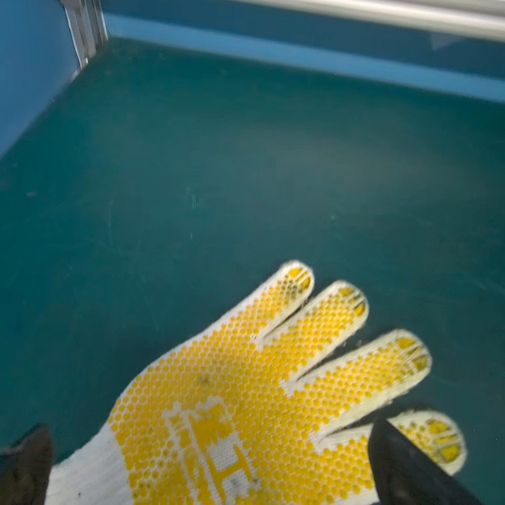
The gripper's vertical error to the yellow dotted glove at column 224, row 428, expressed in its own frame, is 6 cm down.
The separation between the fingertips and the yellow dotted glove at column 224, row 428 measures 7 cm.
